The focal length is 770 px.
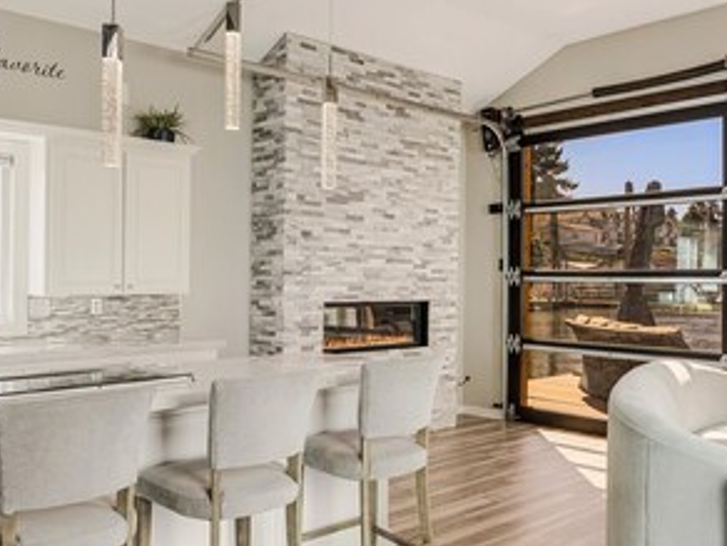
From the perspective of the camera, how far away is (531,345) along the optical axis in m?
7.34

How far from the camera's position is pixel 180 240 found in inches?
222

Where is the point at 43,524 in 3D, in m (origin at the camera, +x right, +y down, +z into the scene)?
(-0.95, 0.75, 2.45)

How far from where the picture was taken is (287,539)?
342cm

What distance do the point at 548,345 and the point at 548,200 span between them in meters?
1.38

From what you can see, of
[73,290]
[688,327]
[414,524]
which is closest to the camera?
[414,524]

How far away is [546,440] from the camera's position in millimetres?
6556

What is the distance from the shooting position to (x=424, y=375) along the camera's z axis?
11.2 feet

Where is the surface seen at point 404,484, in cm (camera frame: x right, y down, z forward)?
(30, 142, 521)

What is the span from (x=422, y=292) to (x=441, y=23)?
227 centimetres

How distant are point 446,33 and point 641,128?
186 cm

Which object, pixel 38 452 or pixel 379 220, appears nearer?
pixel 38 452

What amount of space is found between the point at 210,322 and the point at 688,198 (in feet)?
12.9

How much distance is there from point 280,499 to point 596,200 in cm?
480

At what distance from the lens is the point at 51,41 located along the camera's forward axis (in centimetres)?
539

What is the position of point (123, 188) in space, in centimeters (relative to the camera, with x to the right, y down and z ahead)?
(-158, -57, 537)

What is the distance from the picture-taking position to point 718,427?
14.9 ft

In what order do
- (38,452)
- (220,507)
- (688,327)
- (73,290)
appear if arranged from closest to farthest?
1. (38,452)
2. (220,507)
3. (73,290)
4. (688,327)

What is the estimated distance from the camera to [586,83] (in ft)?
22.0

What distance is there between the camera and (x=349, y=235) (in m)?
6.24

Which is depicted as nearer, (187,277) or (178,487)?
(178,487)

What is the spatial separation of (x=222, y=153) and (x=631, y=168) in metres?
3.45

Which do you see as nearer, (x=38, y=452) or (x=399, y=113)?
(x=38, y=452)
